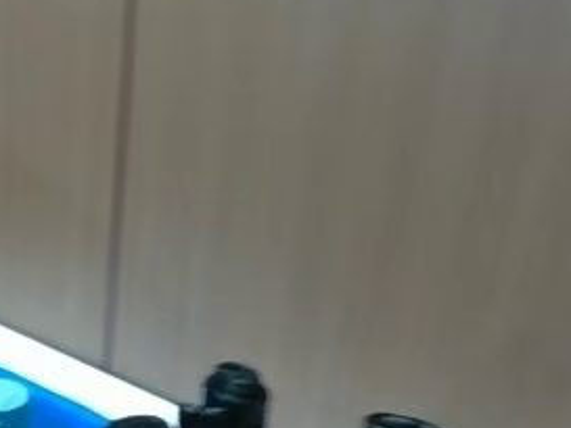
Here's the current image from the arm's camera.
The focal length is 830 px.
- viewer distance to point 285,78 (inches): 25.1
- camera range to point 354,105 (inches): 24.2
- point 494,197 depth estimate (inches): 22.7
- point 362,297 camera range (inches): 25.1
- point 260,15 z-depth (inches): 25.2
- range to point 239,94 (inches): 26.0
